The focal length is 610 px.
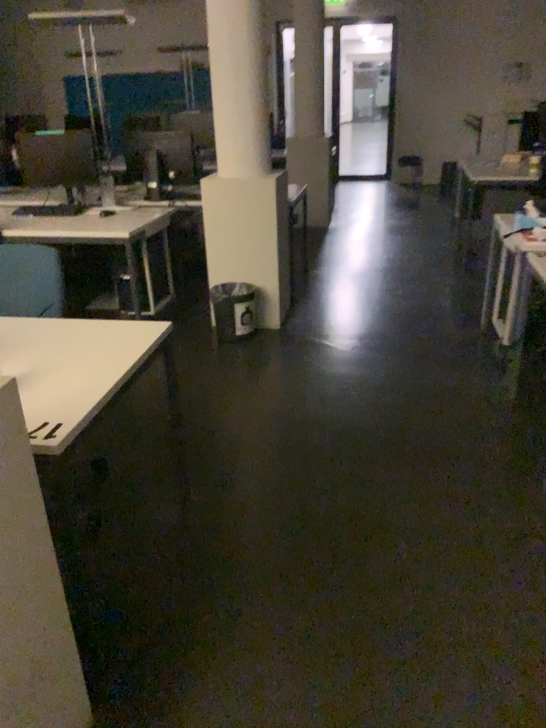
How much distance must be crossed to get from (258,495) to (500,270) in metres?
1.79

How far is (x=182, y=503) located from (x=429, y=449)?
1.08 metres

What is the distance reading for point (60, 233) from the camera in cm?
356

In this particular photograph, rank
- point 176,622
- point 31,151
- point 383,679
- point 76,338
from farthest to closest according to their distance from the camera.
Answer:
1. point 31,151
2. point 76,338
3. point 176,622
4. point 383,679

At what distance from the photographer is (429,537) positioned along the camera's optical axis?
2.11 m

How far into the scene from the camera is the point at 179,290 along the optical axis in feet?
15.7

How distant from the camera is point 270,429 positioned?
283 cm

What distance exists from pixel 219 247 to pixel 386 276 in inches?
66.1

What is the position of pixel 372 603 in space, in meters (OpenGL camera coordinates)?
(0.31, -0.75, -1.85)

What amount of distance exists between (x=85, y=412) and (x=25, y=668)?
578mm

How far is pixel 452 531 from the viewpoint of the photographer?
213 centimetres

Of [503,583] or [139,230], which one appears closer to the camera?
[503,583]

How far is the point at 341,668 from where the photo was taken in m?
1.64

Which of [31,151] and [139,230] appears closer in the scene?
[139,230]

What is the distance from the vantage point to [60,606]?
135cm

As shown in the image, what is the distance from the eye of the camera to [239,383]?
3270 mm

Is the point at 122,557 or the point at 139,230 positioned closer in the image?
the point at 122,557

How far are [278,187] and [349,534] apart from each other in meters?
2.66

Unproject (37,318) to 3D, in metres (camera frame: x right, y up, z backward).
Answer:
(-0.86, 0.14, -2.21)

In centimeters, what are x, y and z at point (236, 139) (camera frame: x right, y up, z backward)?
(-21, 130, -365)

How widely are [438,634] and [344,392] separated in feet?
5.03

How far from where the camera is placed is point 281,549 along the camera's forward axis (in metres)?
2.08

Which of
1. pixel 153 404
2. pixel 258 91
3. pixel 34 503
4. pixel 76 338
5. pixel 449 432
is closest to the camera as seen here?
pixel 34 503
